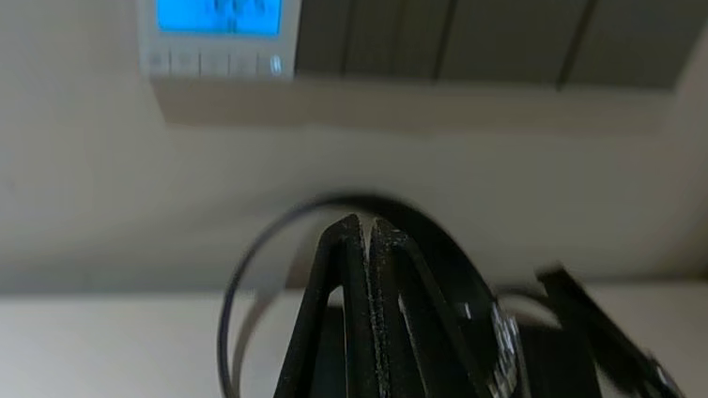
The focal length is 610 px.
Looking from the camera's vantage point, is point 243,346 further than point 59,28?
Yes

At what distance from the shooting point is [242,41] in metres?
0.343

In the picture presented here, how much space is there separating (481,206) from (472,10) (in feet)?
0.527

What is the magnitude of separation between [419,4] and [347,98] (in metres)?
0.073

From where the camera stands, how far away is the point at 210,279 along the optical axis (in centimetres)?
46.7

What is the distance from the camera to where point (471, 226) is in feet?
1.588

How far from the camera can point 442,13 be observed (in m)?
0.358

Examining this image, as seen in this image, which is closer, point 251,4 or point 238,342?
point 251,4

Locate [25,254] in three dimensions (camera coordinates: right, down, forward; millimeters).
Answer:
(-236, 40, 422)

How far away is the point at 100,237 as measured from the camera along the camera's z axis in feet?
1.394

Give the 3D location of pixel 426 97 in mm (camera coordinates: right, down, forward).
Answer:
(46, -65, 406)

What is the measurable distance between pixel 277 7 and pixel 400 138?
128 millimetres

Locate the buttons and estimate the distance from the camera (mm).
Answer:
[211,63], 346 mm

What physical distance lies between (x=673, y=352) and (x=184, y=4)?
0.430 metres

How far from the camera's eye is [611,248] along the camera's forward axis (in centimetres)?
52.8

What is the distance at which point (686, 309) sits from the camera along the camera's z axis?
0.515 m

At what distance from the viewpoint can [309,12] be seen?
1.126 feet

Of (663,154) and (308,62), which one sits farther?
(663,154)
